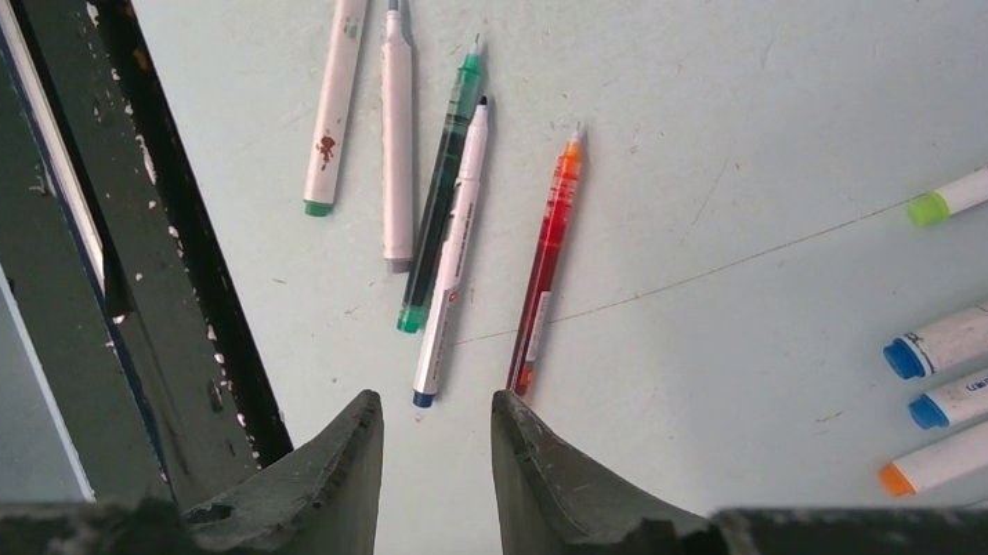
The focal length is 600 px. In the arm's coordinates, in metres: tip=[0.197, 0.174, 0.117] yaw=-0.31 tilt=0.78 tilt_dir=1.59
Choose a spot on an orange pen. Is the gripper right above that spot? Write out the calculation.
Orange pen: at (532, 325)
Spot straight below the gripper: (515, 337)
Offset right in the picture ≈ 0.008 m
Offset up in the picture ≈ 0.006 m
Picture right, in the arm's axes = (cos(yaw), sin(yaw)) = (cos(-0.31), sin(-0.31)) = (0.952, -0.305)
Picture up, in the arm's axes = (-sin(yaw), cos(yaw)) = (0.305, 0.952)
Move = offset right × picture right + offset up × picture up = 0.008 × (0.952, -0.305) + 0.006 × (0.305, 0.952) = (0.009, 0.003) m
Target = tip + move = (0.197, 0.174) + (0.009, 0.003) = (0.206, 0.177) m
Distance to move = √(0.009² + 0.003²) = 0.009 m
Lined up (within 0.02 m)? 0.009 < 0.02, so yes
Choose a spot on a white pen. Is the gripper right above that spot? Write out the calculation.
White pen: at (455, 247)
Spot straight below the gripper: (515, 337)
Offset right in the picture ≈ -0.025 m
Offset up in the picture ≈ 0.037 m
Picture right, in the arm's axes = (cos(yaw), sin(yaw)) = (cos(-0.31), sin(-0.31)) = (0.952, -0.305)
Picture up, in the arm's axes = (-sin(yaw), cos(yaw)) = (0.305, 0.952)
Move = offset right × picture right + offset up × picture up = -0.025 × (0.952, -0.305) + 0.037 × (0.305, 0.952) = (-0.013, 0.043) m
Target = tip + move = (0.197, 0.174) + (-0.013, 0.043) = (0.184, 0.217) m
Distance to move = √((-0.013)² + 0.043²) = 0.045 m
Lined up (within 0.02 m)? 0.045 ≥ 0.02, so no
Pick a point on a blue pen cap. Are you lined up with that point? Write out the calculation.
Blue pen cap: at (926, 413)
Spot straight below the gripper: (515, 337)
Offset right in the picture ≈ 0.144 m
Offset up in the picture ≈ -0.021 m
Picture right, in the arm's axes = (cos(yaw), sin(yaw)) = (cos(-0.31), sin(-0.31)) = (0.952, -0.305)
Picture up, in the arm's axes = (-sin(yaw), cos(yaw)) = (0.305, 0.952)
Move = offset right × picture right + offset up × picture up = 0.144 × (0.952, -0.305) + (-0.021) × (0.305, 0.952) = (0.131, -0.064) m
Target = tip + move = (0.197, 0.174) + (0.131, -0.064) = (0.328, 0.110) m
Distance to move = √(0.131² + (-0.064)²) = 0.146 m
Lined up (within 0.02 m)? 0.146 ≥ 0.02, so no
